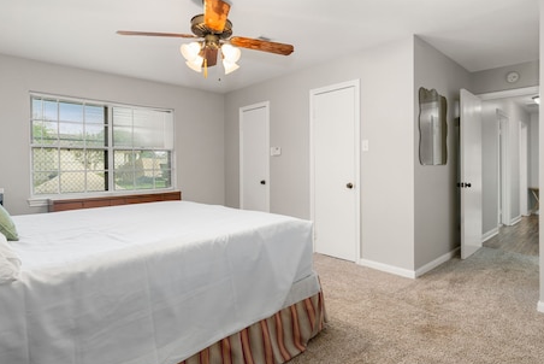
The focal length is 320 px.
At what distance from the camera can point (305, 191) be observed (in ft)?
13.9

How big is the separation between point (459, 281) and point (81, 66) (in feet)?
16.1

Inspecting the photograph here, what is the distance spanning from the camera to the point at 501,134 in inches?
210

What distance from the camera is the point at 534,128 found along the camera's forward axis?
22.5ft

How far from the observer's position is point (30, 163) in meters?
3.92

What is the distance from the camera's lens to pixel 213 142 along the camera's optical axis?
544 centimetres

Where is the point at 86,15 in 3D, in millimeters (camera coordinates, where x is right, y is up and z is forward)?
(-1536, 1393, 2743)

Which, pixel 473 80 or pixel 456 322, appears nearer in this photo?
pixel 456 322

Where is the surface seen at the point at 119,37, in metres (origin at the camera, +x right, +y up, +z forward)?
(-1.47, 1.41, 3.20)

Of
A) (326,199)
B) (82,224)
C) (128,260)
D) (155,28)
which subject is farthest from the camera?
(326,199)

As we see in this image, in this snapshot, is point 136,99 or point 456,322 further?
point 136,99

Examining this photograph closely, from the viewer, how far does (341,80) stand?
3.70m

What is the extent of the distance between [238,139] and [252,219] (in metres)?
3.26

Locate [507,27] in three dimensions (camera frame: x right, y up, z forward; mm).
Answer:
(2183, 1433, 2808)

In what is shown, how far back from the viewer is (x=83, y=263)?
4.37 ft

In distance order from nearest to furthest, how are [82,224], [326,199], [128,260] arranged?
[128,260]
[82,224]
[326,199]

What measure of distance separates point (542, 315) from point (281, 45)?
9.28 feet

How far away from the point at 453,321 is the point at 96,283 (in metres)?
2.32

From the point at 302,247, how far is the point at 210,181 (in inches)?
140

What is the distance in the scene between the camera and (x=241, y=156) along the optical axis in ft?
17.2

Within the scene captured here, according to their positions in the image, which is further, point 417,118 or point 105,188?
point 105,188

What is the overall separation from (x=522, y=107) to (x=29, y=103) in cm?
831

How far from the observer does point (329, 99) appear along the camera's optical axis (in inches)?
151
